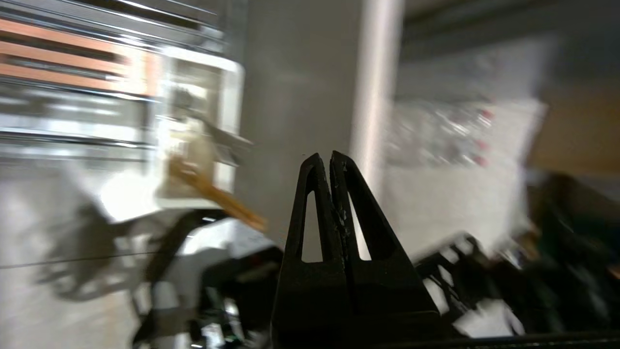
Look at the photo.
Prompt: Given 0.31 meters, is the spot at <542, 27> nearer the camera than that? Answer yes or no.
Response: no

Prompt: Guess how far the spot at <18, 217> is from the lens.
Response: I'd say 775 millimeters.

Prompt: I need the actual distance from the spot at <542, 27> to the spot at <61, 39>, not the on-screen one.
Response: The distance is about 639 millimeters.

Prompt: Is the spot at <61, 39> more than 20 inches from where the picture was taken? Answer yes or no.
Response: no

